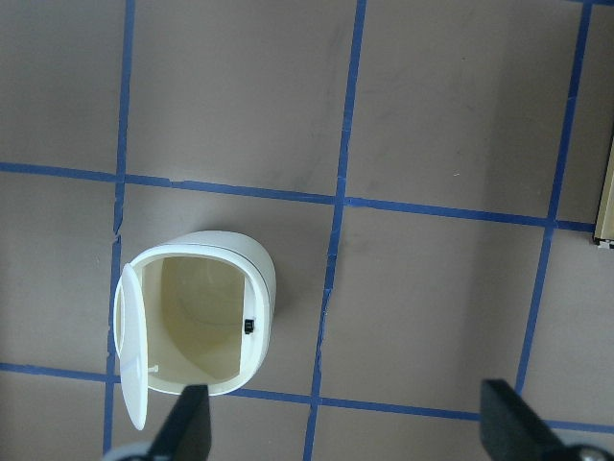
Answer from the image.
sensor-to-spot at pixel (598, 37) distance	46.3 centimetres.
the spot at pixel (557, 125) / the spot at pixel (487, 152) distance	7.9 centimetres.
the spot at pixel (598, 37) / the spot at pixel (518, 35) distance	8.5 centimetres.
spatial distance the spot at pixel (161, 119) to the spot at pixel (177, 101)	2.7 centimetres.
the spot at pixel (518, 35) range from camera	46.4 centimetres.
